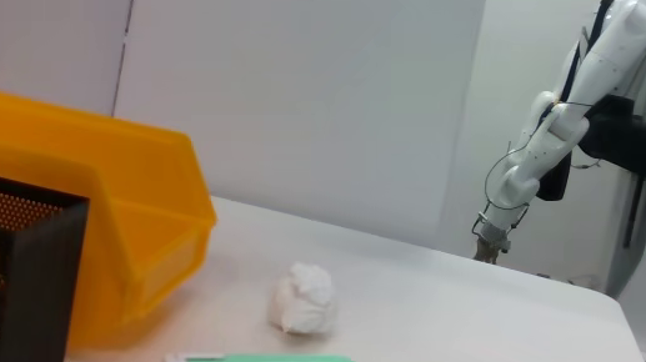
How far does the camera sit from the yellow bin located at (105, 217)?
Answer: The camera is 43.4 cm from the yellow bin located at (105, 217).
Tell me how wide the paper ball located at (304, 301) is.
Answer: Something like 4.5 cm.
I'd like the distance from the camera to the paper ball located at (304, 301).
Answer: Maybe 53.9 cm.
